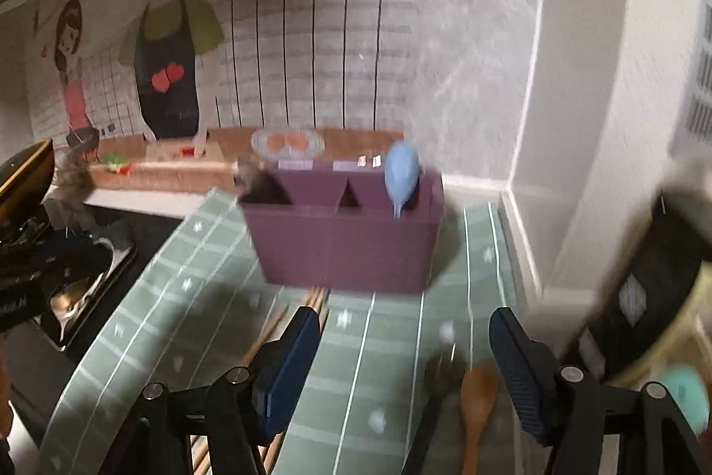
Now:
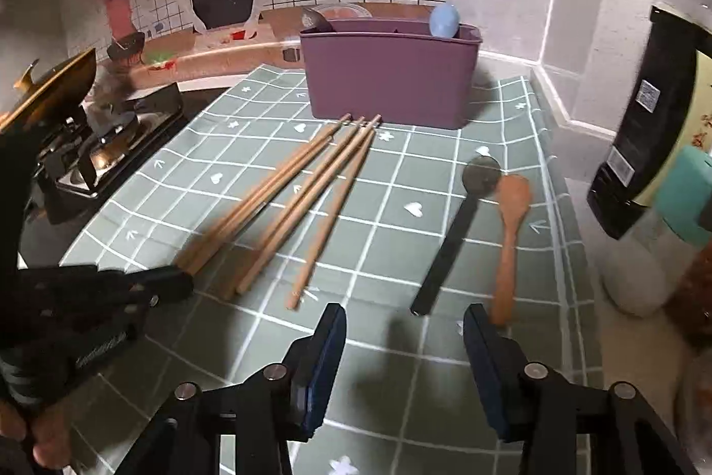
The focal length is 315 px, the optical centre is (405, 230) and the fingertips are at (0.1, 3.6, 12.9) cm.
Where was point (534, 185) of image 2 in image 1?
[499, 381]
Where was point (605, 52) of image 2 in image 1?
[591, 211]
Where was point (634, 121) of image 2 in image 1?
[613, 321]
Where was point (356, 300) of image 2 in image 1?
out of view
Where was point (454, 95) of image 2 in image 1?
[414, 271]
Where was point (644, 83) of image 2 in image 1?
[631, 280]
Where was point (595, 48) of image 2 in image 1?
[582, 207]
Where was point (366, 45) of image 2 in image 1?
[314, 222]
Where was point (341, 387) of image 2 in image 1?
out of view
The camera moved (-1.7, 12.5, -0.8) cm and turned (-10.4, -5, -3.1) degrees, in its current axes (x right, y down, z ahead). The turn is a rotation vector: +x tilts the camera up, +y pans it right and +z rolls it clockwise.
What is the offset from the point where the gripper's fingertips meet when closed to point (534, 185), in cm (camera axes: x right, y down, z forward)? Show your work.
Match in image 1: (499, 381)
Lens distortion: too large to triangulate
Estimated depth ≈ 25.9 cm
Right of the camera ≈ 11.3 cm
Down from the camera ≈ -4.0 cm
Offset = (right, down, depth) - fingertips = (11.3, -4.0, 25.9) - (0.1, 3.6, 12.9) = (11.2, -7.6, 13.0) cm
If I closed now, would that point be between the fingertips? no
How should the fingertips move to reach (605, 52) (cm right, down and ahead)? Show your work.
Match in image 1: (591, 211)
Lens distortion: too large to triangulate
Estimated depth ≈ 20.1 cm
Right of the camera ≈ 17.4 cm
Down from the camera ≈ -15.6 cm
Offset = (right, down, depth) - fingertips = (17.4, -15.6, 20.1) - (0.1, 3.6, 12.9) = (17.3, -19.2, 7.2) cm
If I closed now, would that point be between the fingertips? no
